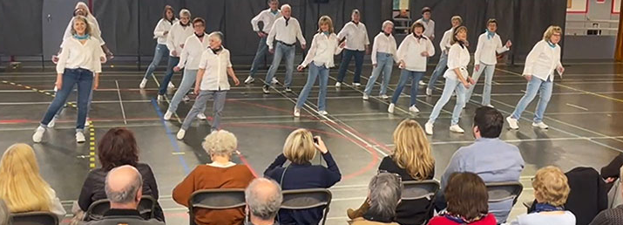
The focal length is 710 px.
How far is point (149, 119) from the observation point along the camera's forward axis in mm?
12369

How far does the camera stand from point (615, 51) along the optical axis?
90.3 feet

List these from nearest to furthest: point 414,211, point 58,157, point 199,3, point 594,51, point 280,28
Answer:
point 414,211 < point 58,157 < point 280,28 < point 199,3 < point 594,51

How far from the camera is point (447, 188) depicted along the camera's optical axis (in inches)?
177

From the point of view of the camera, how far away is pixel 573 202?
5436mm

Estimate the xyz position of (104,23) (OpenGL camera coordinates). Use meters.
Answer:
(-6.08, 2.59, -20.77)

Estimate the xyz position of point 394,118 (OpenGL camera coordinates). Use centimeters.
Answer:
(153, -11, -1314)

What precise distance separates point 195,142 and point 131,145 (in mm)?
5008

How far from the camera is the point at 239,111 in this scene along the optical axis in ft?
44.4

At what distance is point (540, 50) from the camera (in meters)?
12.1

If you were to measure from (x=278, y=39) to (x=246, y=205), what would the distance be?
449 inches

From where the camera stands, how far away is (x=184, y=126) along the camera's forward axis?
10761 mm

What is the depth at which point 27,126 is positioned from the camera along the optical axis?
11.4 meters

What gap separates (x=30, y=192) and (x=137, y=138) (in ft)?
20.2

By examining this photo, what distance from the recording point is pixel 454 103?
50.1ft

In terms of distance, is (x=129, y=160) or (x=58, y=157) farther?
(x=58, y=157)

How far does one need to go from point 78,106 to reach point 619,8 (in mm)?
23418

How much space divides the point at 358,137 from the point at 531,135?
9.91 feet

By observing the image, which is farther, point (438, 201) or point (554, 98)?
point (554, 98)

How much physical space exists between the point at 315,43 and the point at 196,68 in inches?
87.8

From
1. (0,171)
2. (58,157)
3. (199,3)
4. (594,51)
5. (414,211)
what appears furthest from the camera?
(594,51)

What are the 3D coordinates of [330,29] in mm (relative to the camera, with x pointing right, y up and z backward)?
(353, 1531, -13044)

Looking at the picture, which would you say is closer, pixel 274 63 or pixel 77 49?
pixel 77 49
